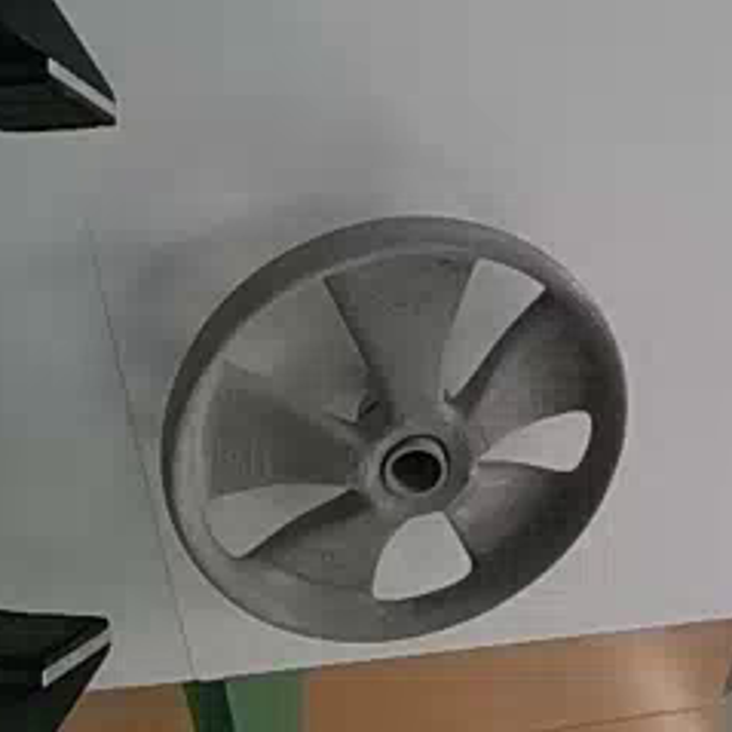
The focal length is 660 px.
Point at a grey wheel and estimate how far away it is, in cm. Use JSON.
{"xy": [243, 442], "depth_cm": 38.2}
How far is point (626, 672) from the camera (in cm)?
140.9
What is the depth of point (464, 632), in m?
0.614
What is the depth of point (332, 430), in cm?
38.3
